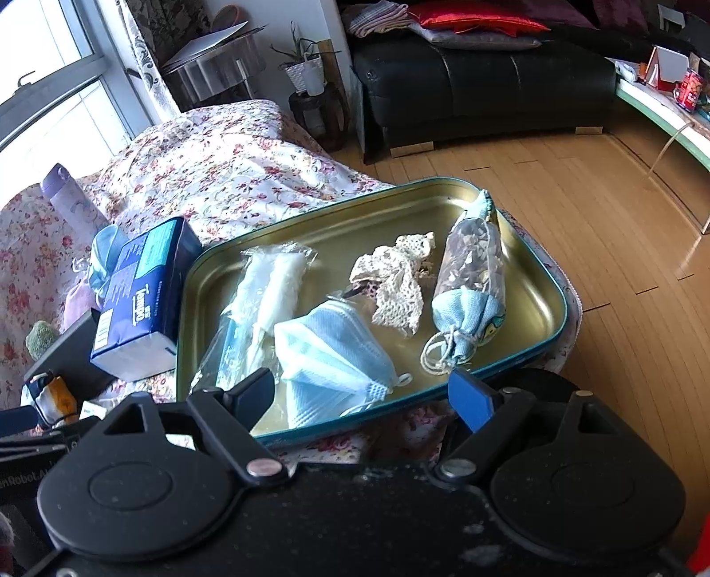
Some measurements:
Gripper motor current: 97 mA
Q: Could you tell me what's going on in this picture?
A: A robot gripper is in front of a tray holding a face mask, a plastic-wrapped pack, a crocheted piece and a small pouch, in a room with a wooden floor and a sofa.
Q: Report the depth value at the spot at pixel (423,268). In inches, please.
A: 10.7 inches or so.
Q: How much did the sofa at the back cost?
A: Can't tell from the photo.
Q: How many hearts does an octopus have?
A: An octopus has three hearts.
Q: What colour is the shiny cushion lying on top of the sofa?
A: The shiny cushion is red.
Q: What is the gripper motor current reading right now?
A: 97 mA
